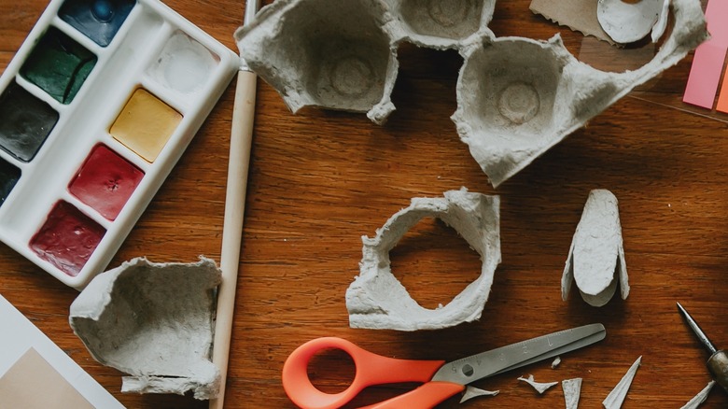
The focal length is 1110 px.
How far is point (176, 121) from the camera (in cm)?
48.2
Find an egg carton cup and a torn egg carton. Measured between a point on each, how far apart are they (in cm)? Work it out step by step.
Egg carton cup: at (393, 297), depth ≈ 47.1 cm
Torn egg carton: at (153, 325), depth ≈ 48.2 cm
Offset across the image ≈ 10.5 cm
Depth offset = 48.2 − 47.1 = 1.1 cm
Distance = √(offset across the image² + depth offset²) = √(10.5² + 1.1²) = 10.6 cm
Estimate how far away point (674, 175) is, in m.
0.478
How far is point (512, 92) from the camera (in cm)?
47.9
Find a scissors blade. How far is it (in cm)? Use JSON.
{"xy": [518, 354], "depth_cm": 47.2}
